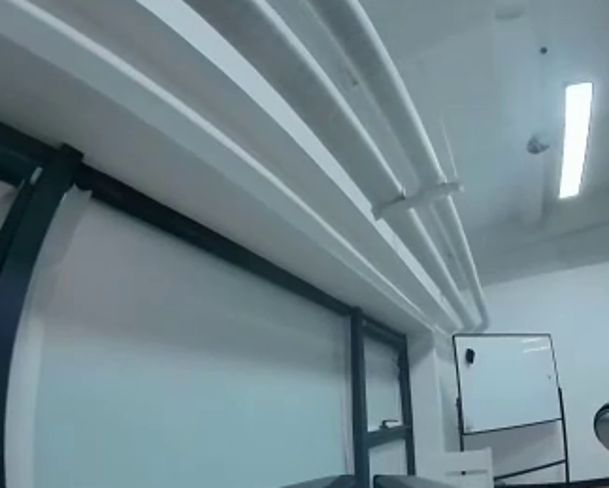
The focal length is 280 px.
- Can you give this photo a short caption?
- A tilted view of a pale room with overhead pipes, dark-framed windows and a board on a stand.
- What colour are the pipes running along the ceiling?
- The pipes are white or pale grey.
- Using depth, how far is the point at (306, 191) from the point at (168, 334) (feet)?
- 2.5 ft
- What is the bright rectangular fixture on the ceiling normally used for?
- It is normally used to light up the room.
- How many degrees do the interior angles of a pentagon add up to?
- The interior angles of a pentagon add up to 540 degrees.
